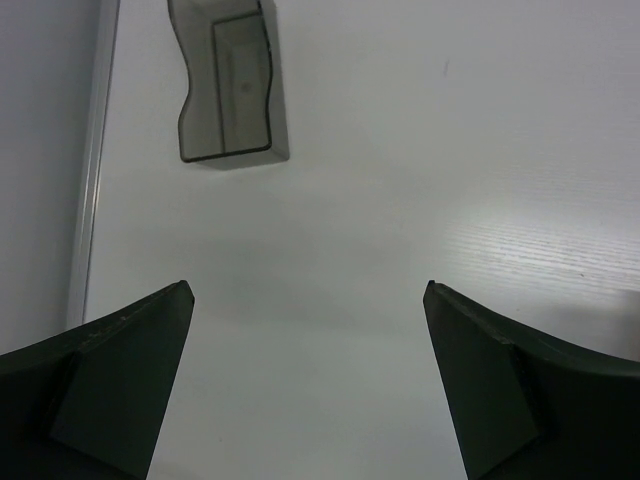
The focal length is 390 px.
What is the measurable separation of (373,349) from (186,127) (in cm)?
25.5

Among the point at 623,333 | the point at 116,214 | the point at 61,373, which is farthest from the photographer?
the point at 116,214

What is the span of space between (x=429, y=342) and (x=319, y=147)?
202 mm

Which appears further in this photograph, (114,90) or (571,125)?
(114,90)

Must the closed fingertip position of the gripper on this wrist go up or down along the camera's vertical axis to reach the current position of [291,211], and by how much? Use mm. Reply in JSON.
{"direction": "up", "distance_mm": 46}

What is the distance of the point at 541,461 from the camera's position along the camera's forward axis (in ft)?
0.24

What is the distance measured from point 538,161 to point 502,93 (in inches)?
2.58

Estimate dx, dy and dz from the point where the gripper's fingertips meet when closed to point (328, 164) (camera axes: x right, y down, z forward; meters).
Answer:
(0.011, -0.089, 0.214)

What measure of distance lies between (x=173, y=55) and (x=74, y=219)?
208 mm

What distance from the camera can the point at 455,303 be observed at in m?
0.11

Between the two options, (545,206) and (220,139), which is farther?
(220,139)

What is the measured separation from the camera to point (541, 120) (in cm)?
32.5

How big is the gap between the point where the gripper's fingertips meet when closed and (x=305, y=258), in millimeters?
219

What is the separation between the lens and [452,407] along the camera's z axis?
11.7 cm

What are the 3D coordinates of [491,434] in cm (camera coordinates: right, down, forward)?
(3.9, 4.5, 9.0)

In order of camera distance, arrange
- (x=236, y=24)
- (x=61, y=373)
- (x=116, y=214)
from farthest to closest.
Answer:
1. (x=116, y=214)
2. (x=236, y=24)
3. (x=61, y=373)

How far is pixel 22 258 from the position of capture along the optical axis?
0.46m

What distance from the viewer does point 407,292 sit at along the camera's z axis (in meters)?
0.35

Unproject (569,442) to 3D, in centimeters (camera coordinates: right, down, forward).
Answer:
(4.0, 3.3, 6.4)

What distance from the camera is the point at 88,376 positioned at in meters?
0.08

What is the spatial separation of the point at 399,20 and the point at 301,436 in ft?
1.30

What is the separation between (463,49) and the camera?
1.111ft

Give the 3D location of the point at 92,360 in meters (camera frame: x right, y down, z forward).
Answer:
(-0.051, 0.026, 0.085)

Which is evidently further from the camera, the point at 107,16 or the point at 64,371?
the point at 107,16

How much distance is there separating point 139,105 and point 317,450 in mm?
388

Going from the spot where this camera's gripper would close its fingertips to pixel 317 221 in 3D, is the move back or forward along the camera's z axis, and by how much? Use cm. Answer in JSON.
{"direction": "forward", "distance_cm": 21.6}

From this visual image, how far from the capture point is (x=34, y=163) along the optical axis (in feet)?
1.49
